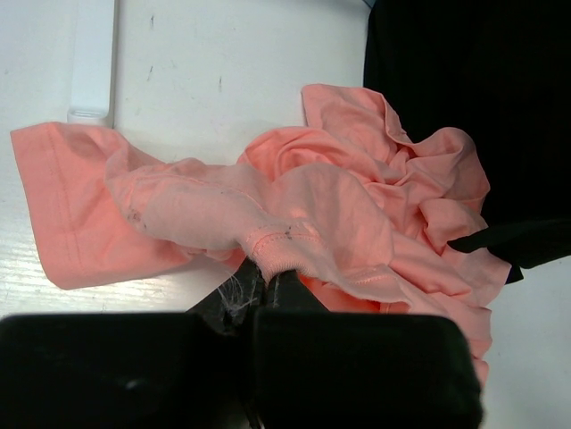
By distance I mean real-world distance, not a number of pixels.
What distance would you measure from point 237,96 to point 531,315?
1.354 feet

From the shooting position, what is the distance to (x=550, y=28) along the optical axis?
0.819 ft

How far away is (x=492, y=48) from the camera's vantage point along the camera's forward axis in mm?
297

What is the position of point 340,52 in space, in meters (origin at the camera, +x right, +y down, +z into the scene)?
(0.063, -0.191, 0.402)

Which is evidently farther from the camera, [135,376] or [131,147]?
[131,147]

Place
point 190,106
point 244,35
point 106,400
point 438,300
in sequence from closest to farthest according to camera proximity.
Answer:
point 106,400 → point 438,300 → point 190,106 → point 244,35

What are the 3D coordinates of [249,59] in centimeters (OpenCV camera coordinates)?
(-3.7, -16.3, 36.0)

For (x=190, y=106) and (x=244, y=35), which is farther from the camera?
(x=244, y=35)

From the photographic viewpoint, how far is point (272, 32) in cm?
37.8

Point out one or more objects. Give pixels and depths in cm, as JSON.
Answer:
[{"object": "t-shirt", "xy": [312, 196], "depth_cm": 22.7}]

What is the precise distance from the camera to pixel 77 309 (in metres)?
0.259

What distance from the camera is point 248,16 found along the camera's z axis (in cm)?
37.2

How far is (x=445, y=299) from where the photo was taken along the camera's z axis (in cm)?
30.1

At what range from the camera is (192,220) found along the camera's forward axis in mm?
165

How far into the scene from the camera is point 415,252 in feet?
1.017

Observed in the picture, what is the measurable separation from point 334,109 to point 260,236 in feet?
0.878

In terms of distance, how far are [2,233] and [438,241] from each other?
360 mm

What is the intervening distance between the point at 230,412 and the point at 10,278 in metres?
0.265
